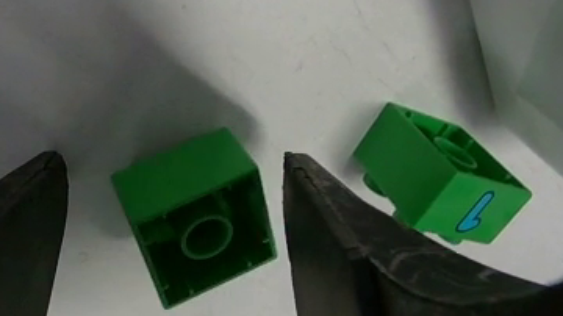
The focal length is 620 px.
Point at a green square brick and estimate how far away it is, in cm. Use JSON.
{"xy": [191, 199], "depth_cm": 13.8}
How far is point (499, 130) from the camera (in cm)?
19.2
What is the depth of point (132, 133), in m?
0.152
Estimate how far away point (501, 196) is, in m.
0.157
